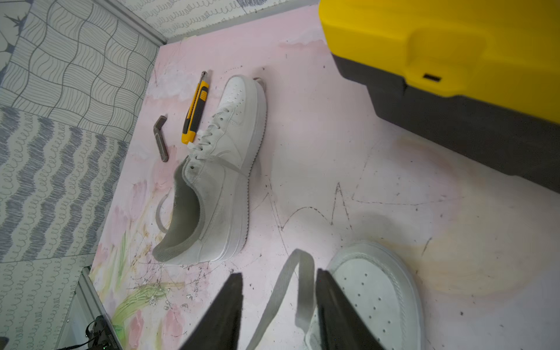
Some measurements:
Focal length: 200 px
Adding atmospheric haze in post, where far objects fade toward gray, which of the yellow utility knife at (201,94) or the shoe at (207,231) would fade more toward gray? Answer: the yellow utility knife
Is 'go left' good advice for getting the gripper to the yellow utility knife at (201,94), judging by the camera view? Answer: yes
